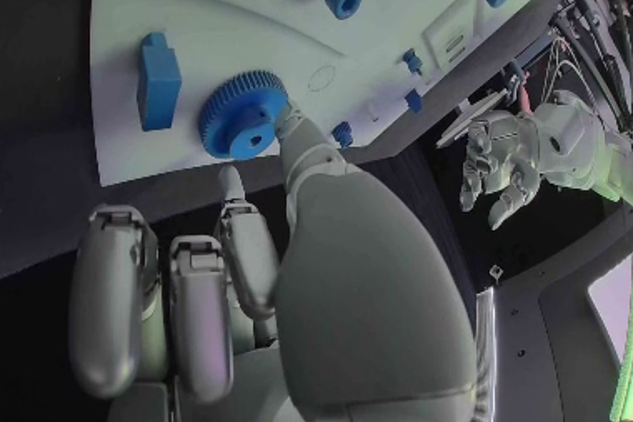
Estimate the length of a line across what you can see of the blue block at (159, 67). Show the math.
Actual size ~ 3.2 cm
Endpoints: (159, 32), (159, 129)
Apparent size = 129 - 32 = 97 px
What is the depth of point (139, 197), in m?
0.167
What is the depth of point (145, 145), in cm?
11.8
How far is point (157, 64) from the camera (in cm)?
6.5
